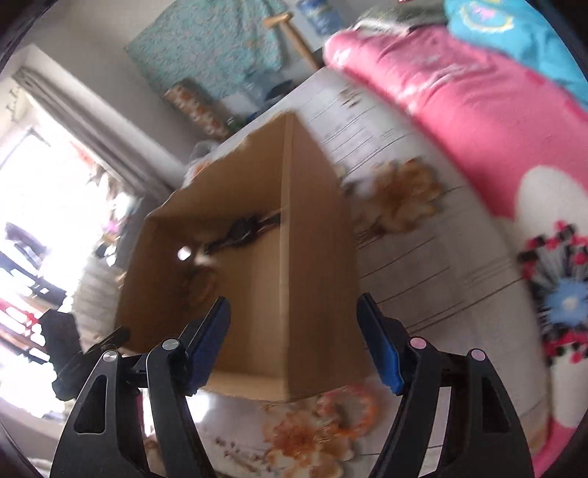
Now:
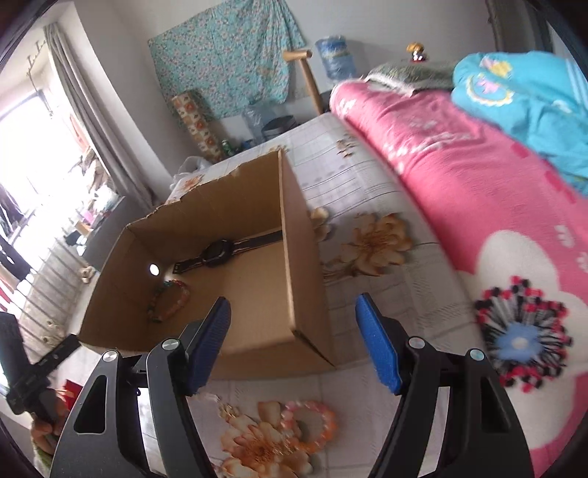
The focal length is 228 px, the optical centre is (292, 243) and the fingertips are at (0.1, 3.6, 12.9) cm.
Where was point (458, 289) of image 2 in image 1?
[498, 240]
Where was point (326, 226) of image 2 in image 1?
[342, 184]
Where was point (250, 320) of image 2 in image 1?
[273, 306]
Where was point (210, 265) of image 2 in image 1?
[237, 246]
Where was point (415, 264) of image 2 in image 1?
[446, 214]
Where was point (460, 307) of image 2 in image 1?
[502, 262]
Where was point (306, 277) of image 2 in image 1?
[312, 255]
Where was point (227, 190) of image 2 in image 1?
[238, 165]
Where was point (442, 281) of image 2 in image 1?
[479, 233]
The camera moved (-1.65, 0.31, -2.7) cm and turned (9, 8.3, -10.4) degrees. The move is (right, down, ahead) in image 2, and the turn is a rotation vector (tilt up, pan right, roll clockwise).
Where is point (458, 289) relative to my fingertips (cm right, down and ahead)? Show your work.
In image 1: (498, 240)
Lens distortion: too large to triangulate
Depth by eye ≈ 17.7 cm
Right of the camera ≈ 16.3 cm
Down from the camera ≈ 4.5 cm
Offset = (right, down, depth) − fingertips = (16.3, 4.5, 17.7) − (0.1, 3.6, 12.9) = (16.2, 0.9, 4.8) cm
Between the fingers? no
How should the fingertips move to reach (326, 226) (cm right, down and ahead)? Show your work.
In image 1: (342, 184)
Lens distortion: too large to triangulate
Depth by eye ≈ 31.2 cm
Right of the camera = (x − centre x) × depth ÷ focal length = (326 − 292) × 31.2 ÷ 228 = 4.7 cm
Down from the camera = (y − centre y) × depth ÷ focal length = (226 − 243) × 31.2 ÷ 228 = -2.3 cm
Offset = (right, down, depth) − fingertips = (4.7, -2.3, 31.2) − (0.1, 3.6, 12.9) = (4.6, -5.9, 18.3) cm
Between the fingers? no
